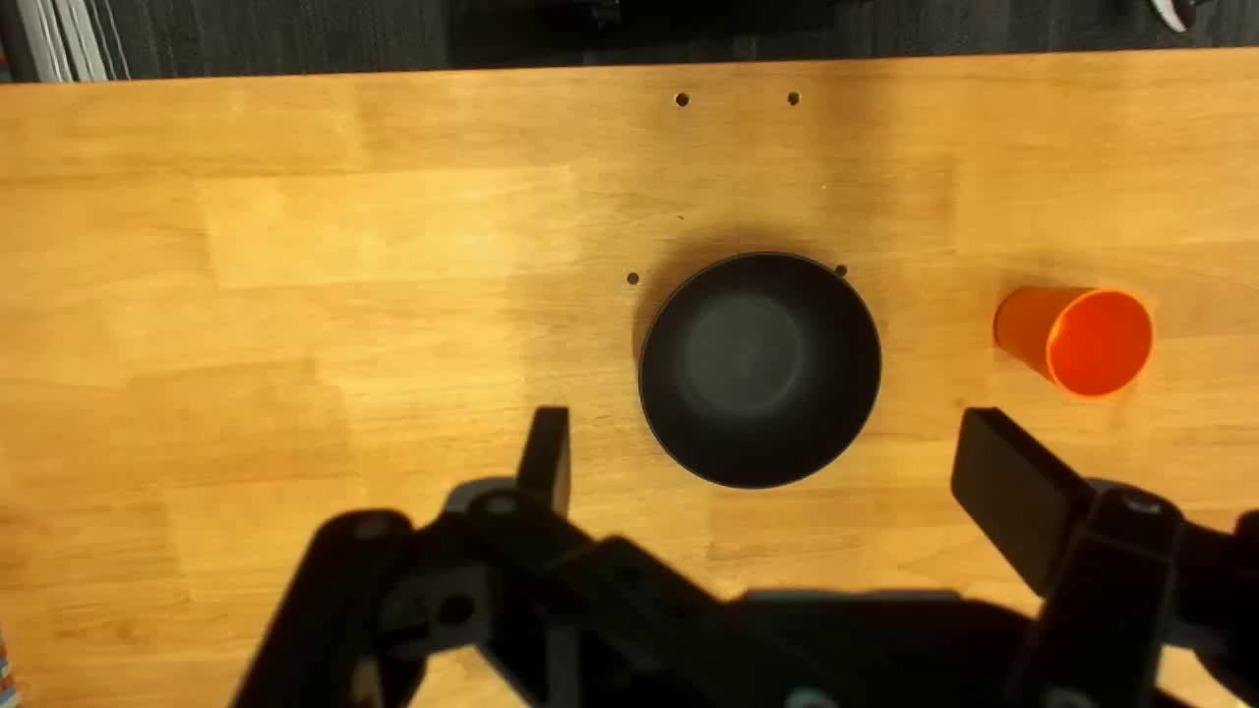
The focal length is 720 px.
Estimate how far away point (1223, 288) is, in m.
0.58
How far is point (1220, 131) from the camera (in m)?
0.55
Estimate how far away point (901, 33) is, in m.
1.35
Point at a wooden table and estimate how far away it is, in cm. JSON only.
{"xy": [294, 373], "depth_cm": 55.2}
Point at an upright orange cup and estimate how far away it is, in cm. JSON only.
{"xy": [1097, 342], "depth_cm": 55.4}
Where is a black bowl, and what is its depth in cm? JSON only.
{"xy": [752, 370], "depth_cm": 56.4}
